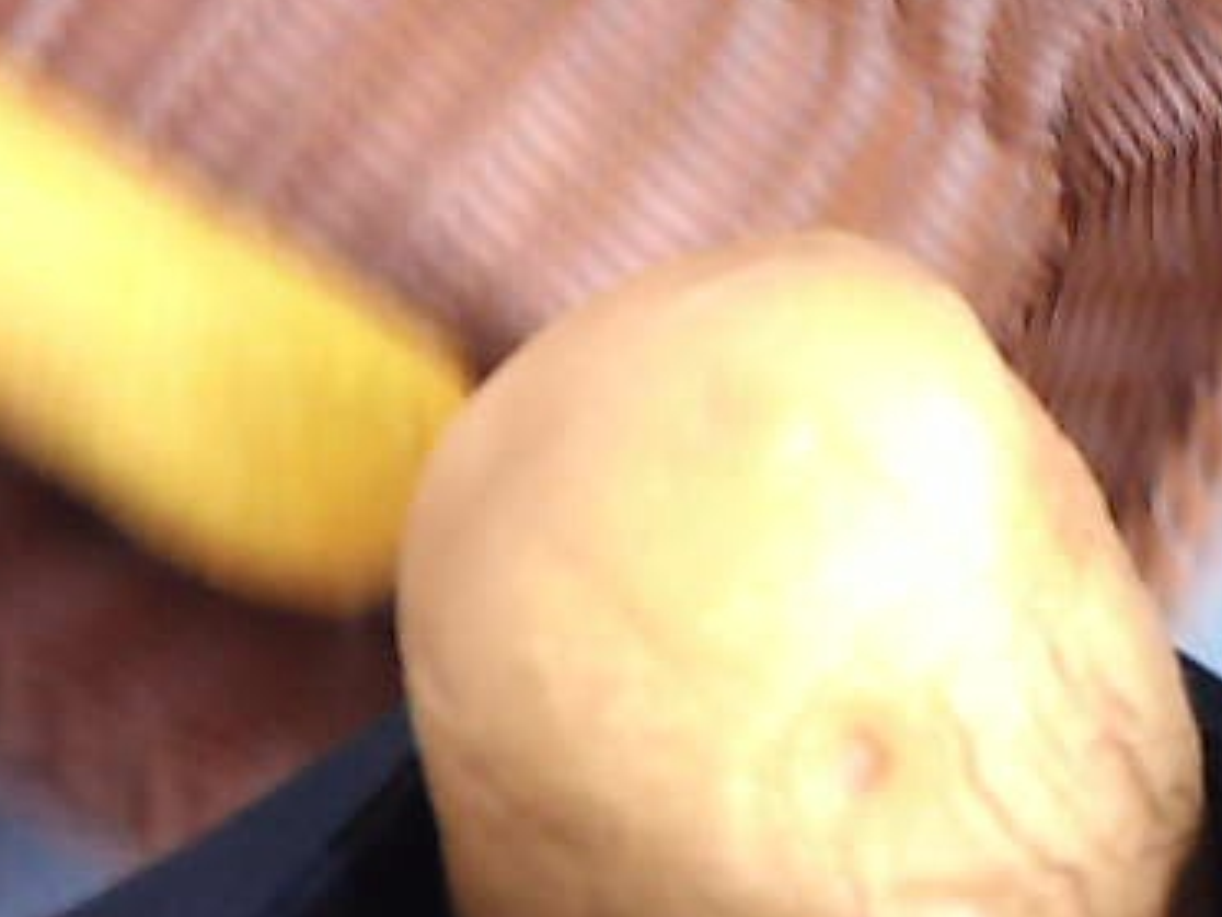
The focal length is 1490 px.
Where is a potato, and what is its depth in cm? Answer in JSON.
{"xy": [813, 757], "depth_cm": 8.9}
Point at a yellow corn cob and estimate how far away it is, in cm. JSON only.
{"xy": [244, 405], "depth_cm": 22.6}
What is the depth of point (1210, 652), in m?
0.330
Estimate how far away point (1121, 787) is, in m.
0.100
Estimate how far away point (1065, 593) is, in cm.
9.8
